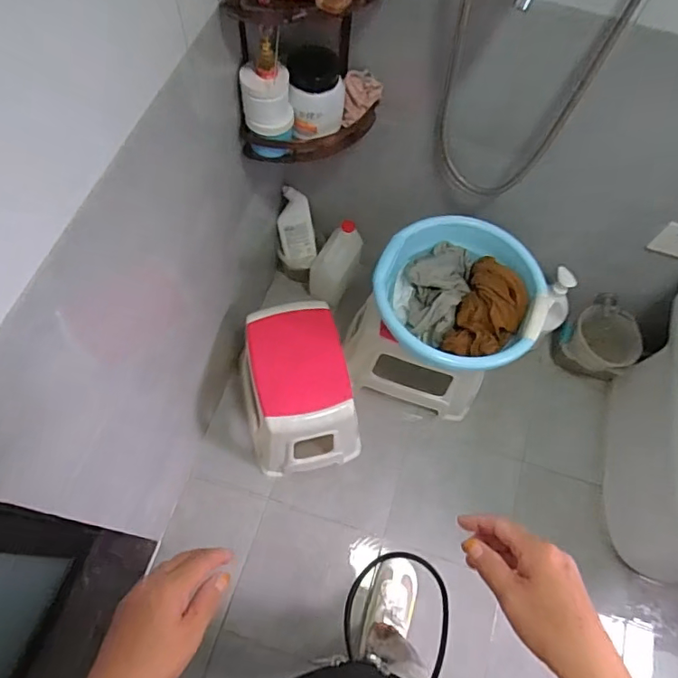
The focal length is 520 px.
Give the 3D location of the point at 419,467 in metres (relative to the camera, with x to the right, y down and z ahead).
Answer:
(0.212, 0.341, 1.370)

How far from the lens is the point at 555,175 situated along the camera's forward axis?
128.4 centimetres

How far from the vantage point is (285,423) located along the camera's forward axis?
1.11 metres

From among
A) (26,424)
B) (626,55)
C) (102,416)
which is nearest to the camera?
(26,424)

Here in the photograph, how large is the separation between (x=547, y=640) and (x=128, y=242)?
2.223 feet

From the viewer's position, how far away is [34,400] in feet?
2.08

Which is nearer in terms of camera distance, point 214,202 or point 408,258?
point 214,202

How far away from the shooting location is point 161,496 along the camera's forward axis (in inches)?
46.49

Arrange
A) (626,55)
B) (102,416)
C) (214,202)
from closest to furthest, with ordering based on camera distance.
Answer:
(102,416) < (214,202) < (626,55)

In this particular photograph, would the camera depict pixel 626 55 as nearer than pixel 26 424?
No

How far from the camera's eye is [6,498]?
0.64 meters

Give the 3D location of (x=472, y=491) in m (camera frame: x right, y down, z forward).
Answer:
(0.336, 0.384, 1.304)

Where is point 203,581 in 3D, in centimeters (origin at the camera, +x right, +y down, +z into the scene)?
(-11.1, 20.0, 42.6)

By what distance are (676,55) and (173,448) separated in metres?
1.34

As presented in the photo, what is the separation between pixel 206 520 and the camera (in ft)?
4.17

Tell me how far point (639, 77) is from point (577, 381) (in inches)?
30.39

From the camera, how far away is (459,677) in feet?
3.94

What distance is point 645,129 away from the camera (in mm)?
1150

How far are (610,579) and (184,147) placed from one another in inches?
52.54

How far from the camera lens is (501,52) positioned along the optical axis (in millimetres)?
871

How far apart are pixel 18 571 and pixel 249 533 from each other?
48.4 cm

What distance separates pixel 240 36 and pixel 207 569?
0.82 m

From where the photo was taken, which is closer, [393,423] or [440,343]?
[440,343]
